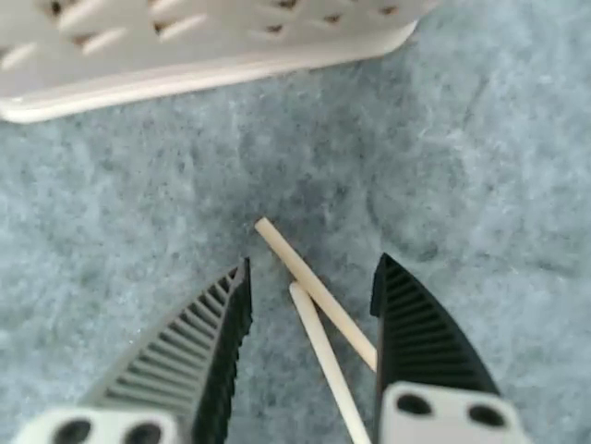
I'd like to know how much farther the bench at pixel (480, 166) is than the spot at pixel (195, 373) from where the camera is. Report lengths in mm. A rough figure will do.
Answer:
Something like 69 mm.
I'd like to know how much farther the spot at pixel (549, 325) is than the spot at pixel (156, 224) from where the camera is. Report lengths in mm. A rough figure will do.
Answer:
Something like 27 mm.
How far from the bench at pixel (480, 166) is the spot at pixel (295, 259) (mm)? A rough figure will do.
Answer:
About 77 mm, straight-line.
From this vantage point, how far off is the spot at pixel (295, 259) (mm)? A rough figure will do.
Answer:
Maybe 143 mm.
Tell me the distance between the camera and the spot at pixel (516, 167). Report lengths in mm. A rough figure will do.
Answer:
It's about 159 mm away.
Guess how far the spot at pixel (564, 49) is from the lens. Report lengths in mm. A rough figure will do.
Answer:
I'd say 161 mm.
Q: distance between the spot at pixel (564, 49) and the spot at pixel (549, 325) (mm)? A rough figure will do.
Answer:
About 107 mm.
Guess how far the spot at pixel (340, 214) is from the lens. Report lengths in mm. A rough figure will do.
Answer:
146 mm from the camera.
